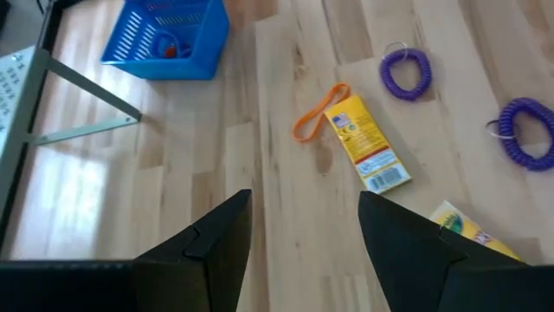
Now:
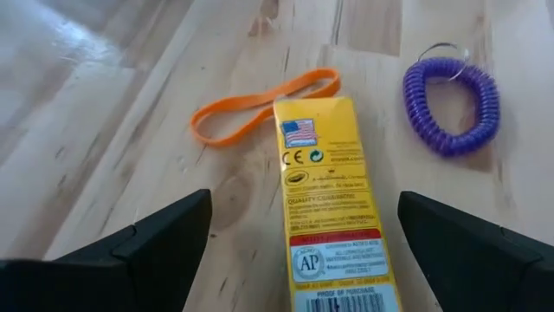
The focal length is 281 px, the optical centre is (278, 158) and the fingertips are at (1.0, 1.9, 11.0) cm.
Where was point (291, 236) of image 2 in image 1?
[354, 161]
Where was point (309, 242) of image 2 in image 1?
[362, 160]
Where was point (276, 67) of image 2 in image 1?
[316, 91]
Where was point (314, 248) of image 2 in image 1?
[365, 162]
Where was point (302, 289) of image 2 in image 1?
[366, 177]
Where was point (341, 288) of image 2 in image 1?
[380, 171]
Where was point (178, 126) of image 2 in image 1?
[286, 139]
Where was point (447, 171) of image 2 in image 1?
[414, 107]
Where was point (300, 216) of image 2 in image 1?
[355, 152]
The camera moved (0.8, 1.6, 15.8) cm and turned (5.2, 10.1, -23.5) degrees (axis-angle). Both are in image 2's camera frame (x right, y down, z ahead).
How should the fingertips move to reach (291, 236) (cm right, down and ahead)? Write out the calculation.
In image 1: (354, 161)
Lens distortion: small
Without the rotation = (354, 161) rotated by (-5.2, -10.1, 23.5) degrees = (292, 205)
Shift in y = 205 - 236 = -31 px
Pixels from centre = 205 - 158 = 47 px
Depth = (focal length · move down - pixels from centre · move ahead) / shift = (281 · 1.6 - 47 · 15.8) / (-31) = (449.6 - 742.6) / (-31) = -293 / (-31) = 9.5 cm
Right of the camera = (x - centre x) · depth / focal length = (291 - 278) · 9.5 / 281 = 0.4 cm
Down from the camera = (y - centre y) · depth / focal length = (236 - 158) · 9.5 / 281 = 2.6 cm
From the fingertips = (right, down, depth) - fingertips = (0.4, 2.6, 9.5) - (1.0, 1.9, 11.0) = (-0.6, 0.7, -1.5) cm
Between the fingers? yes
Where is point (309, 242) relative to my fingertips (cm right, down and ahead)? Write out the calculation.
In image 1: (362, 160)
Lens distortion: small
Without the rotation = (362, 160) rotated by (-5.2, -10.1, 23.5) degrees = (299, 207)
Shift in y = 207 - 242 = -35 px
Pixels from centre = 207 - 158 = 49 px
Depth = (focal length · move down - pixels from centre · move ahead) / shift = (281 · 1.6 - 49 · 15.8) / (-35) = (449.6 - 774.2) / (-35) = -324.6 / (-35) = 9.3 cm
Right of the camera = (x - centre x) · depth / focal length = (309 - 278) · 9.3 / 281 = 1.0 cm
Down from the camera = (y - centre y) · depth / focal length = (242 - 158) · 9.3 / 281 = 2.8 cm
From the fingertips = (right, down, depth) - fingertips = (1.0, 2.8, 9.3) - (1.0, 1.9, 11.0) = (0.0, 0.9, -1.7) cm
Between the fingers? yes
